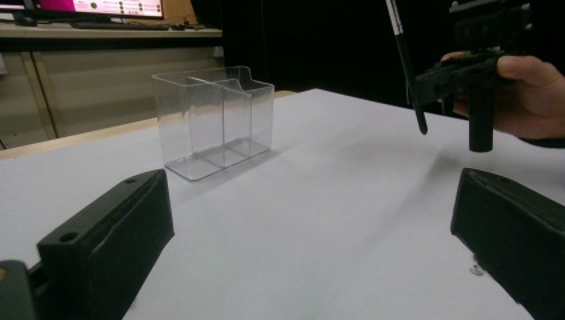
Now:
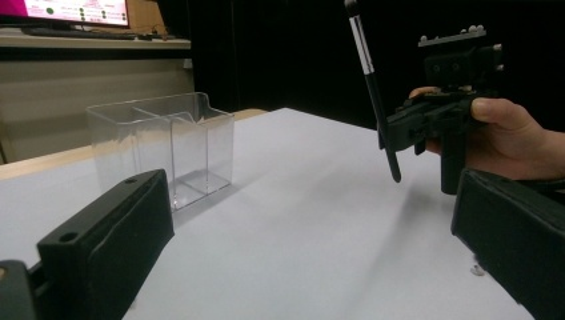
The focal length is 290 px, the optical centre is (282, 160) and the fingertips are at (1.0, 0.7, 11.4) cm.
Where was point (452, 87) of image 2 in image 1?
[481, 49]
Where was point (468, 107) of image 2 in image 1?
[493, 64]
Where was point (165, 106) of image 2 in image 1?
[214, 77]
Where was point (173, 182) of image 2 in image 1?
[222, 146]
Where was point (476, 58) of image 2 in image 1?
[505, 18]
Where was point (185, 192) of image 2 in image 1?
[231, 155]
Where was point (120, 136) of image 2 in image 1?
[183, 98]
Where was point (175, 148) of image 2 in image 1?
[225, 115]
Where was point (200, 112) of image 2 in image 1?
[243, 85]
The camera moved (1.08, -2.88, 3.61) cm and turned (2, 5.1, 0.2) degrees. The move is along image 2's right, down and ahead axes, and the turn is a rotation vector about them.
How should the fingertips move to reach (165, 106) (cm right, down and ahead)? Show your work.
Same point in image 1: (214, 77)
Lens distortion: small
Without the rotation = (214, 77) rotated by (-2, -5.1, -0.2) degrees = (187, 86)
Disparity in x = 187 - 165 = 22 px
Pixels from centre = 187 - 282 = -95 px
Depth = (focal length × move right - pixels from centre × move ahead) / disparity = (290 × 1.08 - (-95) × 3.61) / 22 = (313.2 - (-342.95)) / 22 = 656.15 / 22 = 29.8 cm
Right of the camera = (x - centre x) × depth / focal length = (165 - 282) × 29.8 / 290 = -12.0 cm
Down from the camera = (y - centre y) × depth / focal length = (106 - 160) × 29.8 / 290 = -5.5 cm
Offset = (right, down, depth) - fingertips = (-12.0, -5.5, 29.8) - (1.0, 0.7, 11.4) = (-13.0, -6.2, 18.4) cm
Is that point where the fingertips would close? no
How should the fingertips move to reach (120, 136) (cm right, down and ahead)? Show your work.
Same point in image 1: (183, 98)
Lens distortion: small
Without the rotation = (183, 98) rotated by (-2, -5.1, -0.2) degrees = (154, 107)
Disparity in x = 154 - 120 = 34 px
Pixels from centre = 154 - 282 = -128 px
Depth = (focal length × move right - pixels from centre × move ahead) / disparity = (290 × 1.08 - (-128) × 3.61) / 34 = (313.2 - (-462.08)) / 34 = 775.28 / 34 = 22.8 cm
Right of the camera ≈ -12.9 cm
Down from the camera ≈ -1.9 cm
Offset = (right, down, depth) - fingertips = (-12.9, -1.9, 22.8) - (1.0, 0.7, 11.4) = (-13.9, -2.6, 11.4) cm
Is that point where the fingertips would close? no
